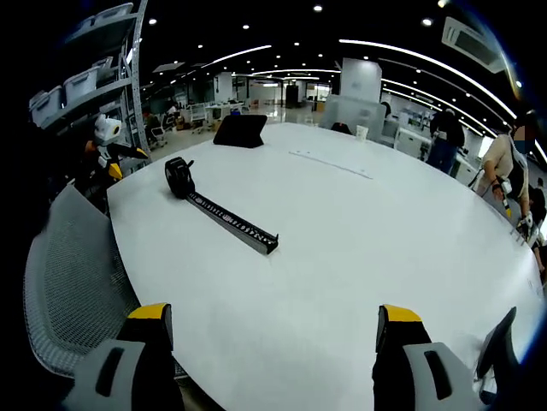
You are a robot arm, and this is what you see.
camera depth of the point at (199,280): 213 mm.
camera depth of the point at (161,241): 262 mm.
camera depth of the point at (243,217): 310 mm.
